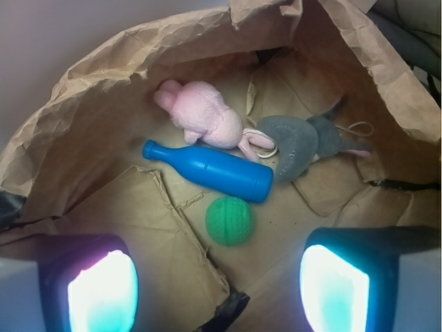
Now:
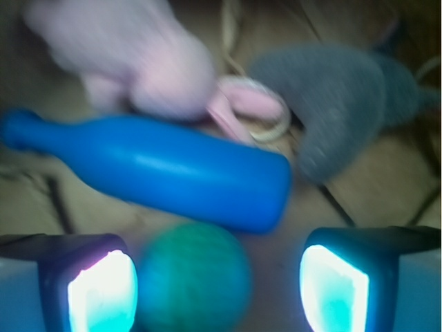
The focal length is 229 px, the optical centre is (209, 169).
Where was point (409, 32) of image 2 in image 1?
[348, 104]
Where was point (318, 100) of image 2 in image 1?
[285, 147]
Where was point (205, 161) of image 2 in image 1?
[235, 169]
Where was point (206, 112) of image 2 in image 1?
[236, 145]
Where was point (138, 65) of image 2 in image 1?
[209, 128]
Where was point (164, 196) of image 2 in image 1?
[216, 183]
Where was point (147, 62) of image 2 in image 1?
[213, 127]
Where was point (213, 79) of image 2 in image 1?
[241, 131]
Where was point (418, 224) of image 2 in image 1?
[345, 206]
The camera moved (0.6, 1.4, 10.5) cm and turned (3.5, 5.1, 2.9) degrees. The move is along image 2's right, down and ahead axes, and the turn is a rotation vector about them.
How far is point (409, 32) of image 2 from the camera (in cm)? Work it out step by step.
In image 1: (348, 104)
Lens distortion: too large to triangulate
Depth ≈ 8.8 cm
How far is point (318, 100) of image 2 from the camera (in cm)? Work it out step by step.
In image 1: (285, 147)
Lens distortion: small
Without the rotation = (285, 147) rotated by (-3.5, -5.1, -2.9) degrees = (262, 158)
Parallax in y = 158 - 100 = 58 px
Pixels from centre = 158 - 169 = -11 px
Depth = (focal length × move down - pixels from centre × move ahead) / parallax = (229 × 1.4 - (-11) × 10.5) / 58 = (320.6 - (-115.5)) / 58 = 436.1 / 58 = 7.5 cm
